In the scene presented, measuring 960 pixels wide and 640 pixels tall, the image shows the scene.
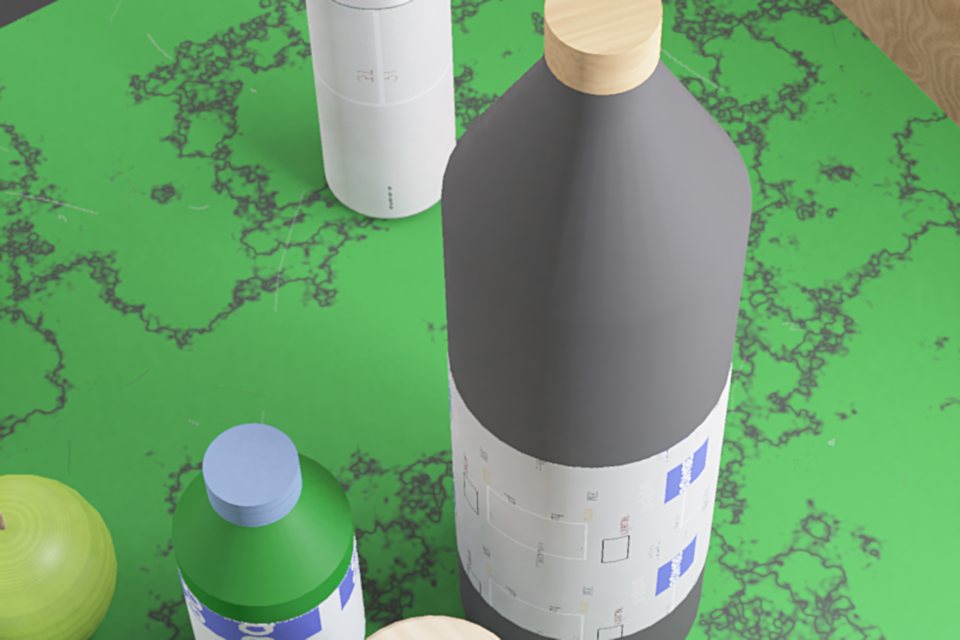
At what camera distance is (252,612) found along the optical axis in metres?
0.77

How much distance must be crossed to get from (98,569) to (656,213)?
0.28m

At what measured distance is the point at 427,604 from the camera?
0.87 metres

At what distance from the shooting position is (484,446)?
2.421 feet

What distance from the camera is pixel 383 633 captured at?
752 mm

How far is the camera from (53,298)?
37.28 inches

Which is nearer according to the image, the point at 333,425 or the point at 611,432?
the point at 611,432

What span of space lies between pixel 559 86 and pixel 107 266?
1.223 feet

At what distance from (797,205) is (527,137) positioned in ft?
1.13

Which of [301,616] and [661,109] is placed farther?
[301,616]

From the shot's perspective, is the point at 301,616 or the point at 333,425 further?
the point at 333,425

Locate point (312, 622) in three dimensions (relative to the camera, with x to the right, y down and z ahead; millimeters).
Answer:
(-55, 99, 790)

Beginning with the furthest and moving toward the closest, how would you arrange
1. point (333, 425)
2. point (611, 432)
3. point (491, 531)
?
point (333, 425)
point (491, 531)
point (611, 432)

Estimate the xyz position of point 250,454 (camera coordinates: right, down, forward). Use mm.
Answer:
(-72, 42, 756)

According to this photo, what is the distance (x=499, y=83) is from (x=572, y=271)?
0.37 m

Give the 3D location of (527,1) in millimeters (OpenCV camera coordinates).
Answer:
(20, -136, 1030)

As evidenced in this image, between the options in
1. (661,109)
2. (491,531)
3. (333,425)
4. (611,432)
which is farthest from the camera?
(333,425)

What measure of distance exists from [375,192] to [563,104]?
325mm

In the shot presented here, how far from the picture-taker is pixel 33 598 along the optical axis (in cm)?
81.3

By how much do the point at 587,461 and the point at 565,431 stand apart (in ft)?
0.06

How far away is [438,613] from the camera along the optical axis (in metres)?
0.87

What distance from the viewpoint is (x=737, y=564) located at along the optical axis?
0.88 meters

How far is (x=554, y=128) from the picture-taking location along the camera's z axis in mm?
634
